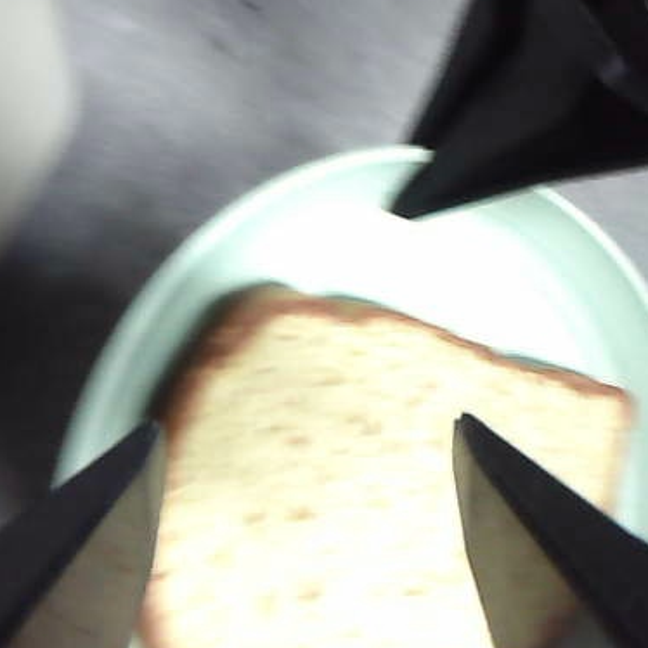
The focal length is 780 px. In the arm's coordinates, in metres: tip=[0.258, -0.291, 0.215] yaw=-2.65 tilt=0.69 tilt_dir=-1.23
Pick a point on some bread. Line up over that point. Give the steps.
Bread: at (333, 562)
Going straight down, the gripper lands at: (283, 464)
Gap right in the picture ≈ 0.013 m
Gap up in the picture ≈ -0.022 m
Picture right, in the arm's axes = (cos(yaw), sin(yaw)) = (cos(-2.65), sin(-2.65)) = (-0.882, -0.472)
Picture up, in the arm's axes = (-sin(yaw), cos(yaw)) = (0.472, -0.882)
Move = gap right * picture right + gap up * picture up = 0.013 * (-0.882, -0.472) + (-0.022) * (0.472, -0.882) = (-0.022, 0.013) m
New position = tip + move = (0.258, -0.291) + (-0.022, 0.013) = (0.236, -0.278) m
Distance to move = sqrt((-0.022)^2 + 0.013^2) = 0.026 m
Lined up already (within 0.02 m)? 0.026 >= 0.02, so no
